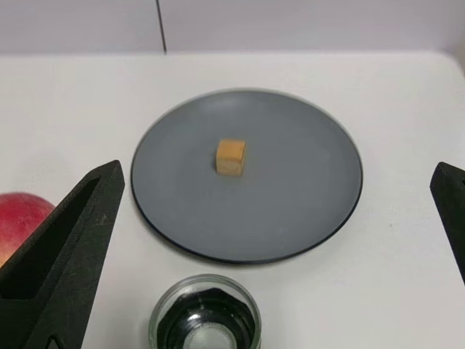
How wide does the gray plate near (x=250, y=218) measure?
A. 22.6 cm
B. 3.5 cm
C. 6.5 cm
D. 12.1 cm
A. 22.6 cm
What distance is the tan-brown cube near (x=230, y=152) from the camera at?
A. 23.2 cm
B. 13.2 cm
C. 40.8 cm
C. 40.8 cm
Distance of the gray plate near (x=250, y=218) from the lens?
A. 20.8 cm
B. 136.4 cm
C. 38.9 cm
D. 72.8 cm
C. 38.9 cm
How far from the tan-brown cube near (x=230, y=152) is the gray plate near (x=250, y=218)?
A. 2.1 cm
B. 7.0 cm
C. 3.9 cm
B. 7.0 cm
